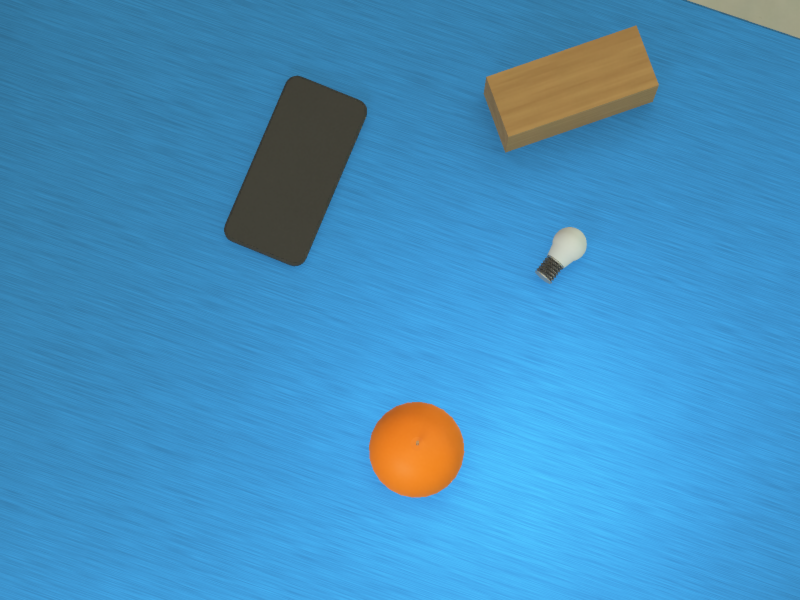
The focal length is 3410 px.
The depth of the bulb at pixel (562, 253) is 2.7 meters.
From the viewpoint of this photo, the block at pixel (570, 88) is 2.7 meters away.
The range from the camera to the phone at pixel (295, 171) is 2.7 meters.
Going straight from the bulb at pixel (562, 253) to the phone at pixel (295, 171) covers 0.2 meters.
